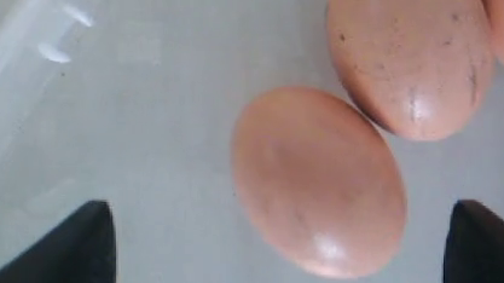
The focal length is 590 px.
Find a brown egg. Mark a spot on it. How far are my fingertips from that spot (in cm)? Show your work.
Where the fingertips would meet: pixel (285, 241), depth: about 12.0 cm
Brown egg: pixel (318, 180), depth: about 14.7 cm
Forward = object depth - fingertip depth = 14.7 - 12.0 = 2.7 cm
Right of the fingertips: about 0.8 cm
Down from the fingertips: about -0.8 cm
Distance = sqrt(forward^2 + right^2 + down^2) = sqrt(2.7^2 + 0.8^2 + (-0.8)^2) = 2.9 cm
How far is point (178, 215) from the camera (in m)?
0.194
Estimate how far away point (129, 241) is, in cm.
19.3
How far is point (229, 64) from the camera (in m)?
0.191
